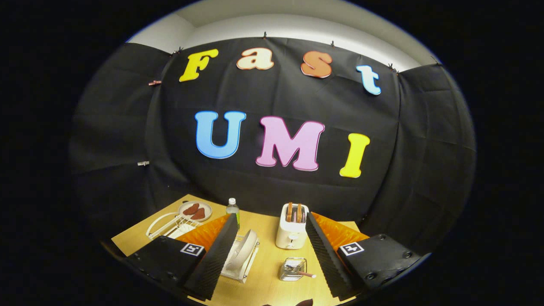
Query: Which is nearer in depth, the white toaster near 291,230 or the bottle near 232,208?
[1] the white toaster [2] the bottle
Result: 1
Query: Is point 308,247 located more distant from the camera compared to point 278,116?
[1] No [2] Yes
Result: 1
Query: Which has the larger distance to the camera, point 168,154 or point 386,126?
[1] point 168,154 [2] point 386,126
Result: 1
Query: Find the distance between point 193,140 and the camera.
[1] 77.2 centimetres [2] 167.5 centimetres [3] 35.5 centimetres [4] 16.4 centimetres
Result: 1
Query: the depth at point 178,168?
[1] 82.3 centimetres [2] 133.8 centimetres
Result: 1
Query: Measure how far point 193,140 and the white toaster near 291,230 are from each other.
[1] 41.5 centimetres [2] 263.5 centimetres [3] 142.3 centimetres [4] 76.8 centimetres
Result: 4
Query: Between point 308,247 and the bottle near 232,208, how far is it?
[1] 18.6 centimetres [2] 26.8 centimetres [3] 12.9 centimetres [4] 38.7 centimetres
Result: 4
Query: Camera-to-point 351,192 range?
[1] 76.6 centimetres [2] 147.8 centimetres
Result: 1
